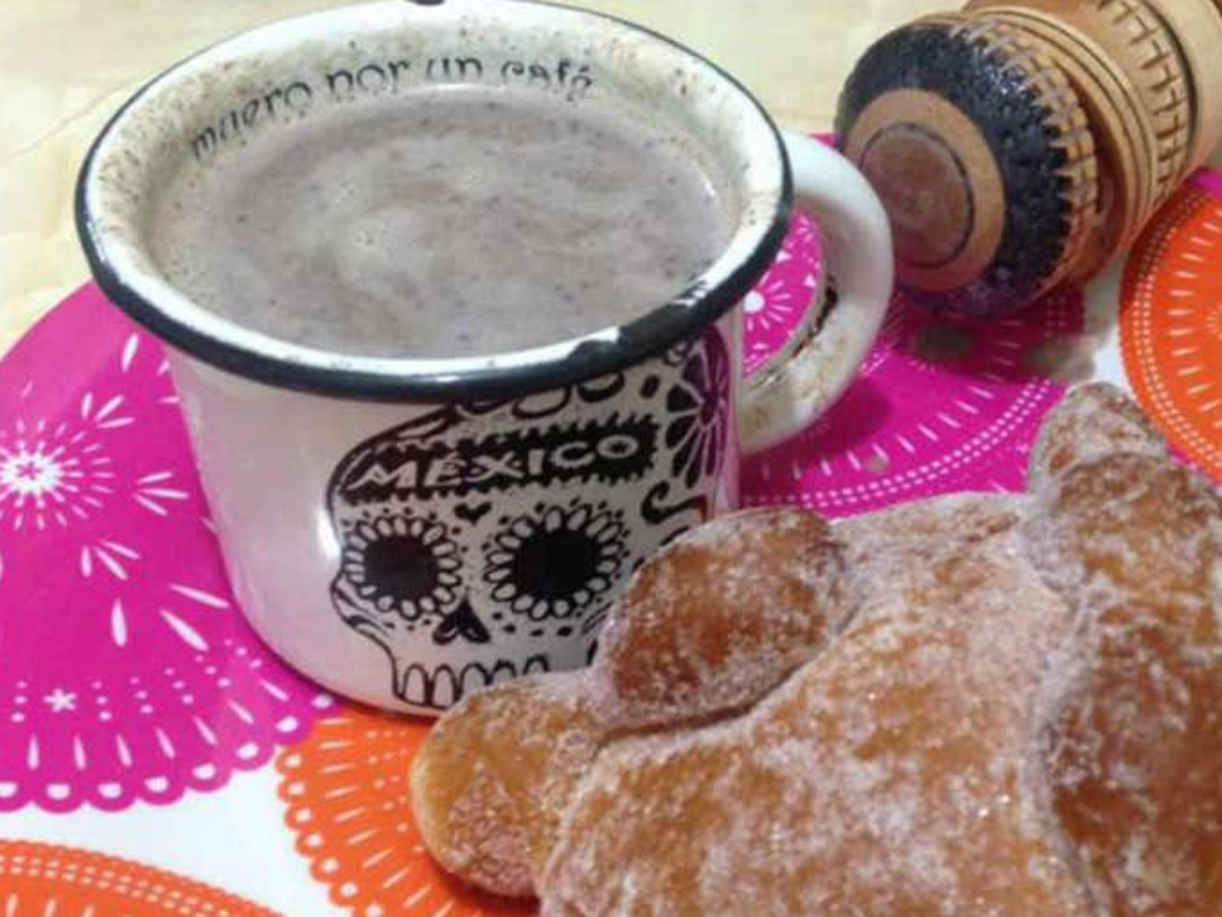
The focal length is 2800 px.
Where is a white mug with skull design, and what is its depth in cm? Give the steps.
Location: (478, 445)
Edges: (202, 473), (881, 207)
Span in the image = √((881 - 202)² + (473 - 207)²) = 729 px
Physical span ≈ 9.7 cm
Distance from the camera = focal length · physical span / span in the image = 2800 · 9.7 / 729 = 37.3 cm
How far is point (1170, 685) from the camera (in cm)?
30.2
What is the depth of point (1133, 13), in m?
0.44
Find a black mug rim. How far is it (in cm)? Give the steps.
Location: (453, 371)
Edges: (96, 277), (768, 267)
Span in the image = √((768 - 96)² + (277 - 267)²) = 672 px
Physical span ≈ 8.3 cm
Distance from the camera = focal length · physical span / span in the image = 2800 · 8.3 / 672 = 34.6 cm
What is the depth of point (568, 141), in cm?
39.7
